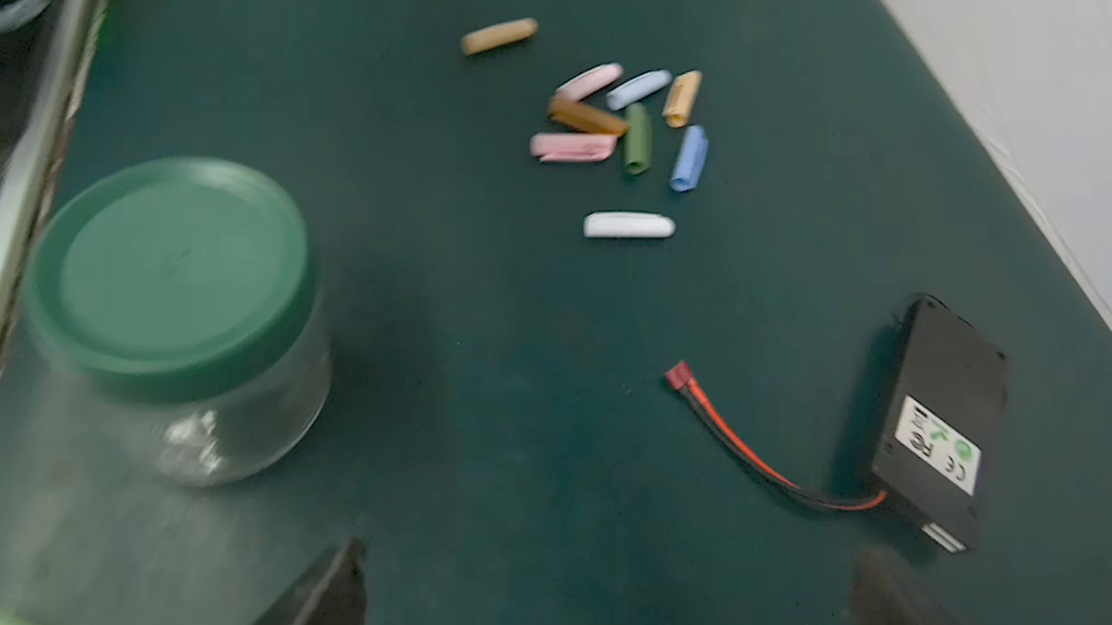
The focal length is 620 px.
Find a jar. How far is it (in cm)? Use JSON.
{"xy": [171, 271], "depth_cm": 20.7}
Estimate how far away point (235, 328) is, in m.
0.201
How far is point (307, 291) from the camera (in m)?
0.222
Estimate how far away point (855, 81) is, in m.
0.599
